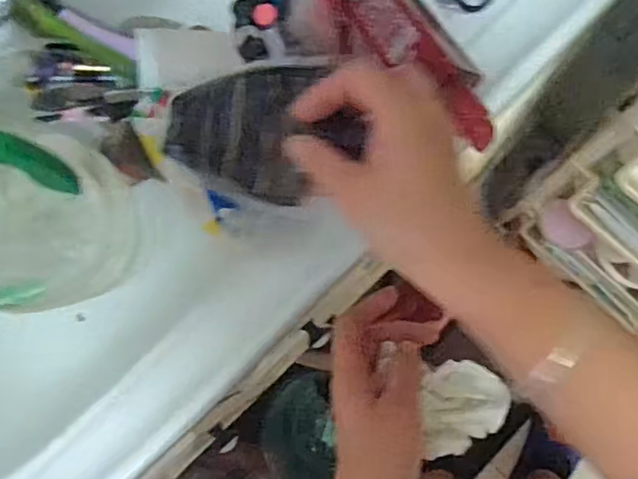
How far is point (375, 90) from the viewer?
1.015 ft

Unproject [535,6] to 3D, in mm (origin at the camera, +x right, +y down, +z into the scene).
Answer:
(175, -189, 466)

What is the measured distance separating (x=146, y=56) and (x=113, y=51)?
0.028 m

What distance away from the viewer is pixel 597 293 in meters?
0.839

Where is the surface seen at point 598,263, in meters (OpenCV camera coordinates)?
(0.393, 0.034, 0.806)

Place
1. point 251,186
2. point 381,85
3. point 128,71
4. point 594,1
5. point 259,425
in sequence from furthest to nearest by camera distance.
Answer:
1. point 259,425
2. point 128,71
3. point 594,1
4. point 251,186
5. point 381,85

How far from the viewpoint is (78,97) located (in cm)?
54.6

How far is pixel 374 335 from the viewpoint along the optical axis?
403 millimetres

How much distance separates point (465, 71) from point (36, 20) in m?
0.363

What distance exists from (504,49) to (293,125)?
0.222 m

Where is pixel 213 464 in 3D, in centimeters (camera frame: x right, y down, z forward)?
(-17.4, 37.2, 101.2)

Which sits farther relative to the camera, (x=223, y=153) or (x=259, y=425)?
(x=259, y=425)

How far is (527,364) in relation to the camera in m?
0.263

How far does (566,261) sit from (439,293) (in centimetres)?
65.9

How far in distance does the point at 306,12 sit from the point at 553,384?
1.106ft

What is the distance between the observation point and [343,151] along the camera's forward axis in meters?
0.317

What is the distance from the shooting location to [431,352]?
15.81 inches

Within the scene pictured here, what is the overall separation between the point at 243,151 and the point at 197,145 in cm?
3.9

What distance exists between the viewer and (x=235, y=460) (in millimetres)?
1042

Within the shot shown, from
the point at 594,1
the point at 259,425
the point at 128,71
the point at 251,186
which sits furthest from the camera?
the point at 259,425

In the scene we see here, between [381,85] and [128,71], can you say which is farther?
[128,71]

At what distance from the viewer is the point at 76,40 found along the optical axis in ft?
1.756
